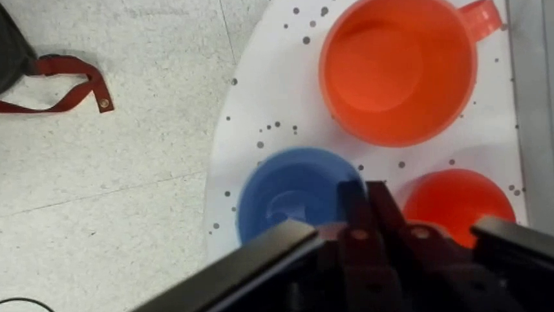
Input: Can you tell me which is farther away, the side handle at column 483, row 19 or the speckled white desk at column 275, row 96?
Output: It would be the speckled white desk.
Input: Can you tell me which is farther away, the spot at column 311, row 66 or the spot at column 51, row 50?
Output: It would be the spot at column 51, row 50.
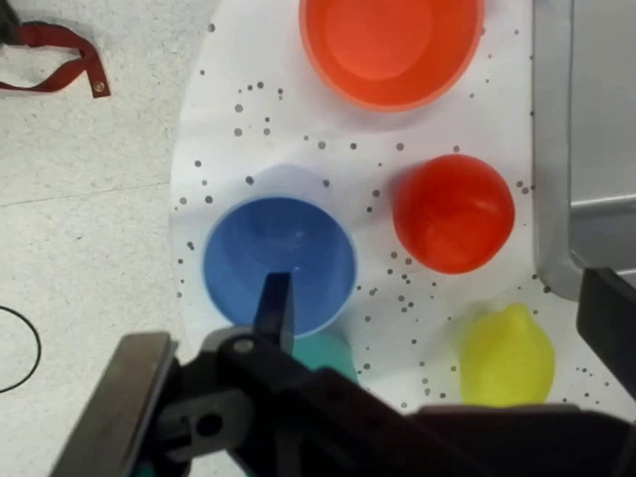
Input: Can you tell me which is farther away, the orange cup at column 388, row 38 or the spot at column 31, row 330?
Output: It would be the spot at column 31, row 330.
